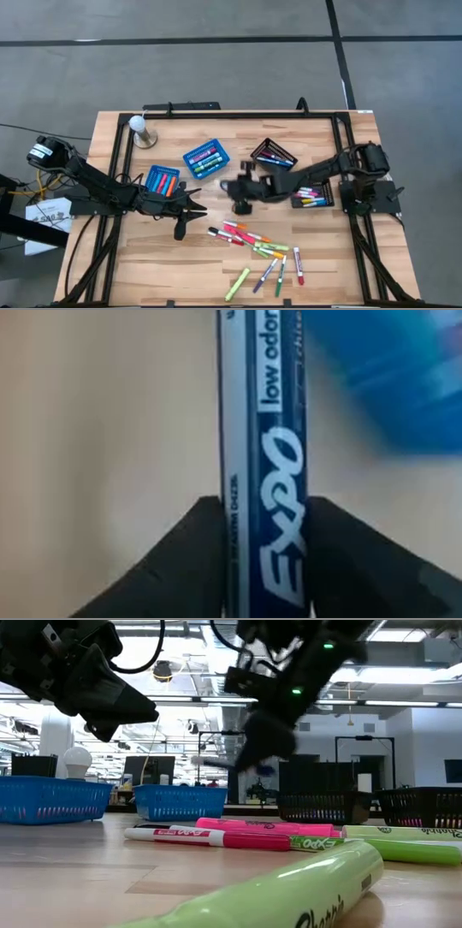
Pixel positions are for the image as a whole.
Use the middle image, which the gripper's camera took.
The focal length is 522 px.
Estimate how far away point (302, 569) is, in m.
0.092
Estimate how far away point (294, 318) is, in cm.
9.8
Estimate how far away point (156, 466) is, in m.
0.186
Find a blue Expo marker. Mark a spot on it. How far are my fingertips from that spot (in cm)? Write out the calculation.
Where the fingertips would meet: at (264, 513), depth ≈ 10.9 cm
Blue Expo marker: at (258, 408), depth ≈ 9.4 cm
Ahead = object depth − fingertip depth = 9.4 − 10.9 = -1.5 cm
Right of the fingertips ≈ -0.2 cm
Down from the fingertips ≈ -2.1 cm
Total distance = √(ahead² + right² + down²) = √((-1.5)² + (-0.2)² + (-2.1)²) = 2.6 cm
